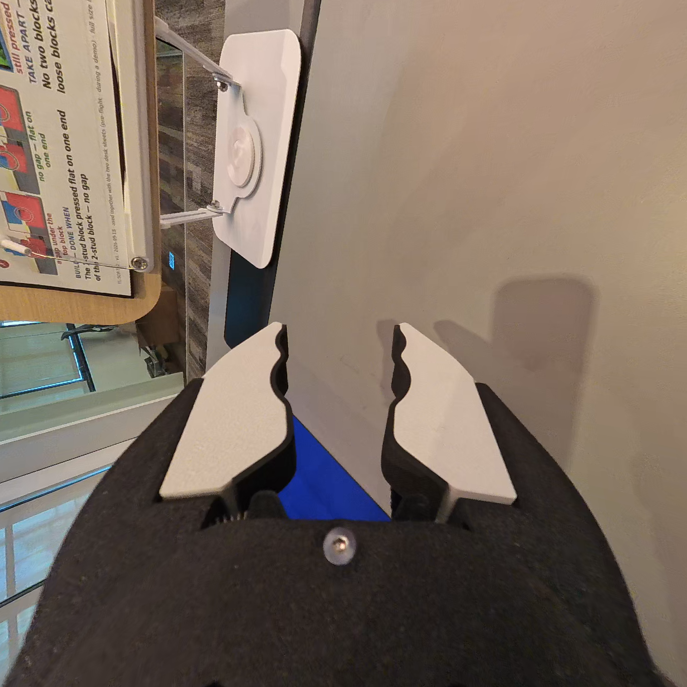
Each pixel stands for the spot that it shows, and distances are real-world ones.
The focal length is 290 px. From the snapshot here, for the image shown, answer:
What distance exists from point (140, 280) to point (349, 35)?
0.271 metres

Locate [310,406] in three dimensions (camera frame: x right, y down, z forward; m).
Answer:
(-0.040, 0.077, 0.351)

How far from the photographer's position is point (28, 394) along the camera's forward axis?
313.7cm

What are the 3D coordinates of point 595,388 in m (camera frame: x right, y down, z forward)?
(0.139, 0.025, 0.159)

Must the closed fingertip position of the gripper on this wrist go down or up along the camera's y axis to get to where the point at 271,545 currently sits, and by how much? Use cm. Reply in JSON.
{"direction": "down", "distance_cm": 4.2}

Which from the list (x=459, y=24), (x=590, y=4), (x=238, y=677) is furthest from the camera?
(x=459, y=24)

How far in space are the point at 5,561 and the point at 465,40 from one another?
3.501m

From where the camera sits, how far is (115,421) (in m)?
2.696

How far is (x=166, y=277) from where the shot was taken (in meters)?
3.118

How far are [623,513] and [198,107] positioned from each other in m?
2.658

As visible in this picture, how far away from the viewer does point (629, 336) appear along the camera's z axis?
0.479ft

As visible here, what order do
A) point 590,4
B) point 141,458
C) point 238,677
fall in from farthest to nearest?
1. point 590,4
2. point 141,458
3. point 238,677

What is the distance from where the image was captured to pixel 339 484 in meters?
0.305

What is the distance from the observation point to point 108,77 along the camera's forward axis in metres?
0.192

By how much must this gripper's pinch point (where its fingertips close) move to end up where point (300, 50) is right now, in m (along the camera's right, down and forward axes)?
(-0.038, -0.254, 0.114)

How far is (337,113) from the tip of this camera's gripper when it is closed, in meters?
0.215

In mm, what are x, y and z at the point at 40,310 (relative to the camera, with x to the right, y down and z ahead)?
(-270, -30, 257)

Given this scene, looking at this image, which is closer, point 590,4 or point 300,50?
point 590,4

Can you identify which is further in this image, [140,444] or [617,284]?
[617,284]

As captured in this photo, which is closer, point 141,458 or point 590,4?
point 141,458

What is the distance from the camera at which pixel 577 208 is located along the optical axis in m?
0.151

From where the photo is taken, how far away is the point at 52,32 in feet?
0.575

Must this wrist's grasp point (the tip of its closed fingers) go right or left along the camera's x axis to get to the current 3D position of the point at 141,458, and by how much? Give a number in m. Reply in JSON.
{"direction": "left", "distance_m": 0.046}

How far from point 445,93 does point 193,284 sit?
110.69 inches

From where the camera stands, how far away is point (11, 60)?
17.7 centimetres

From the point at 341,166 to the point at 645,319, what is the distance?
23.6 cm

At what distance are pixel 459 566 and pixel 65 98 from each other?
0.320m
